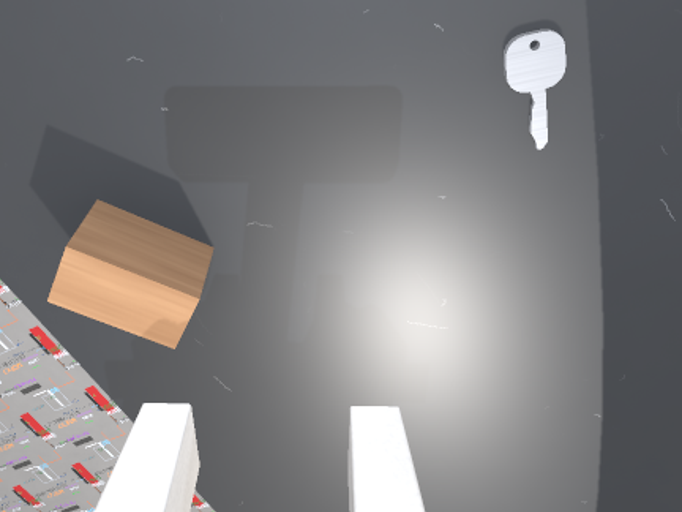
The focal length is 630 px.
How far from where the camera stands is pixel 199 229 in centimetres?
29.4

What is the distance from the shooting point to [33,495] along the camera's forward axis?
145.6 centimetres

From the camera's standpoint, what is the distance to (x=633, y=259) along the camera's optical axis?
0.309 m

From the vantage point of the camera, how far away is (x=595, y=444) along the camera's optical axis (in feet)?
1.240

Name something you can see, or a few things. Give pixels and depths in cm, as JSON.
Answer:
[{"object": "key", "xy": [535, 73], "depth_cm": 25.5}, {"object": "block", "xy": [131, 274], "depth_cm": 25.7}]

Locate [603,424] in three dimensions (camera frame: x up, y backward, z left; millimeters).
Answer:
(-95, -369, -148)

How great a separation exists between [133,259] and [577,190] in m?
0.198

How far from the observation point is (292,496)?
1.311ft

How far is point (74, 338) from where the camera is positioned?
1.075ft

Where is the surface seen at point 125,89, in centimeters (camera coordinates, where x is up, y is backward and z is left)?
(7.0, -25.6, 9.0)

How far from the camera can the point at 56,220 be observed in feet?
0.948

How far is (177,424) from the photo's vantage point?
11.0 centimetres
